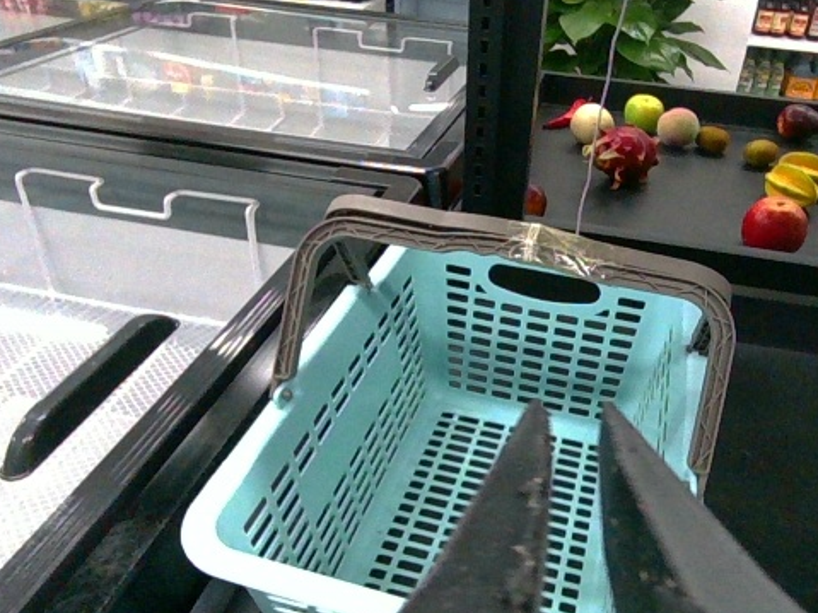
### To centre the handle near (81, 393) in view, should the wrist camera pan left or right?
Left.

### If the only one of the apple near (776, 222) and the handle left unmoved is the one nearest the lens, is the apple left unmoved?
No.

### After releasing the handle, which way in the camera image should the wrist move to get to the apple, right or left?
Right.

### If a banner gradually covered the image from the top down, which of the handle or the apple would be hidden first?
The apple.

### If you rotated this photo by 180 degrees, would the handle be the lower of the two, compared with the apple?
No.

